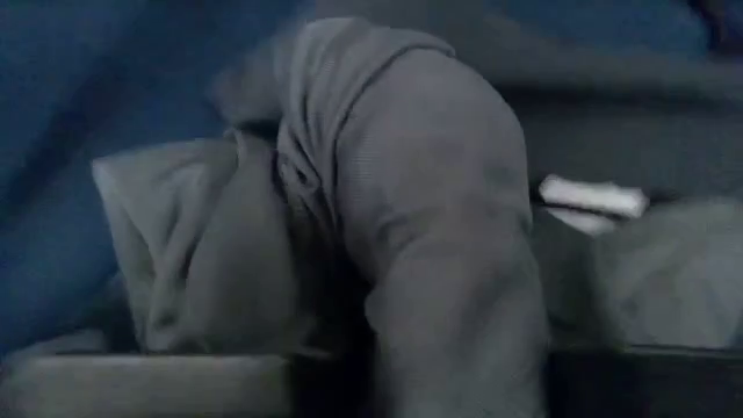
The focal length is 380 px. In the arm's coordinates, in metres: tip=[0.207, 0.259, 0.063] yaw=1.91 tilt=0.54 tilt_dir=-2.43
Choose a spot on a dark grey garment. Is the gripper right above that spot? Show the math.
Dark grey garment: at (430, 199)
Spot straight below the gripper: (409, 277)
Error right in the image ≈ 0.010 m
Error up in the image ≈ 0.016 m
Image right, in the arm's axes = (cos(yaw), sin(yaw)) = (cos(1.91), sin(1.91)) = (-0.333, 0.943)
Image up, in the arm's axes = (-sin(yaw), cos(yaw)) = (-0.943, -0.333)
Move = error right × image right + error up × image up = 0.010 × (-0.333, 0.943) + 0.016 × (-0.943, -0.333) = (-0.018, 0.004) m
New position = tip + move = (0.207, 0.259) + (-0.018, 0.004) = (0.189, 0.263) m
Length of the move = √((-0.018)² + 0.004²) = 0.018 m
Lined up (within 0.02 m)? 0.018 < 0.02, so yes
